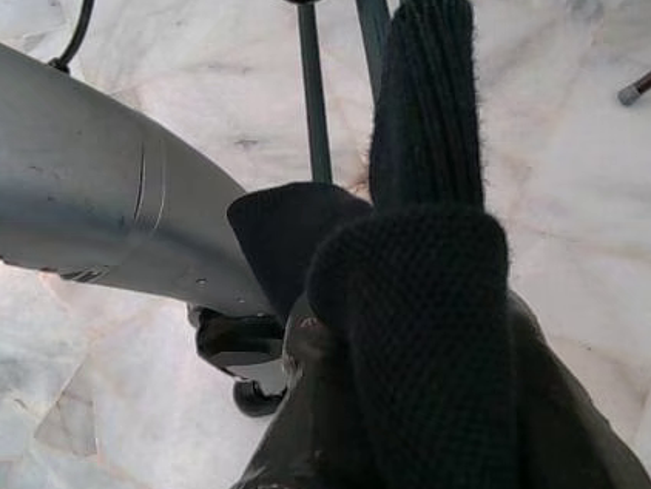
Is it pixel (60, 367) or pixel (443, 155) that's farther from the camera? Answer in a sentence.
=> Of pixel (60, 367) and pixel (443, 155), the one farther from the camera is pixel (60, 367).
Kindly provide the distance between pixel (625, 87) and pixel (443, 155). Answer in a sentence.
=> The straight-line distance between pixel (625, 87) and pixel (443, 155) is 105.3 cm.
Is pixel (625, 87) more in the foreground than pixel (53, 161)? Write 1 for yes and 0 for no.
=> 0
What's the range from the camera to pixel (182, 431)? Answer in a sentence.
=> Seen from the camera, pixel (182, 431) lies at a depth of 82.4 cm.
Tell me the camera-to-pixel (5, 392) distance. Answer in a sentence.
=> The depth of pixel (5, 392) is 88.9 cm.
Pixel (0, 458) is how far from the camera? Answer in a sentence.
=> The depth of pixel (0, 458) is 84.4 cm.
